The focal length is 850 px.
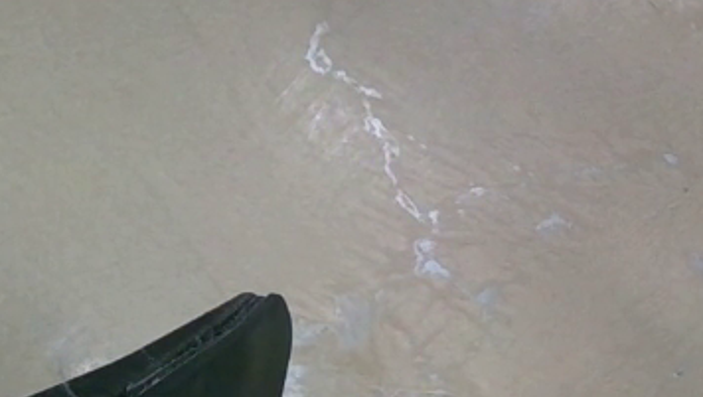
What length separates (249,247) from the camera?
324 millimetres

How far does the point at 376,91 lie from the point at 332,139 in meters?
0.024

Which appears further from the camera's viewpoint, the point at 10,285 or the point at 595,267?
the point at 10,285

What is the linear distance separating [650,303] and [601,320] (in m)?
0.020

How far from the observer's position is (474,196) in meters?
0.316

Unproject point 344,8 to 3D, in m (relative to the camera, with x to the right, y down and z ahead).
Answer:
(-0.002, -0.071, 0.323)

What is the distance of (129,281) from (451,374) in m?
0.120

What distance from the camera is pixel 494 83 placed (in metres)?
0.316

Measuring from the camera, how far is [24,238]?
33.3cm

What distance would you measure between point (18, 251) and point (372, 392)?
134 mm

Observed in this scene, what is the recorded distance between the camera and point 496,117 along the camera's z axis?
1.035ft

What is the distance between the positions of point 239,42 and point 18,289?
0.116 meters

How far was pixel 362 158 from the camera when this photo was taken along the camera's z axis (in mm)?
321

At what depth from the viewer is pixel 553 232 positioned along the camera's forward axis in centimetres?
31.2

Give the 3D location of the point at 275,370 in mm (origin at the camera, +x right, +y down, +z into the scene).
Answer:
(-12, 28, 148)

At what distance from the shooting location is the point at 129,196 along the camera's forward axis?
0.329m

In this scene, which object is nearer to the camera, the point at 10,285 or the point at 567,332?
the point at 567,332

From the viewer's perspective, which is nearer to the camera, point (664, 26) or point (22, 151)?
point (664, 26)

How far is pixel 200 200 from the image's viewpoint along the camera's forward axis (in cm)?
32.6

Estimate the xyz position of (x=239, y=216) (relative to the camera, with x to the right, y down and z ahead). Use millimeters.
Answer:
(-38, 6, 325)

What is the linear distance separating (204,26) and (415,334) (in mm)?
137
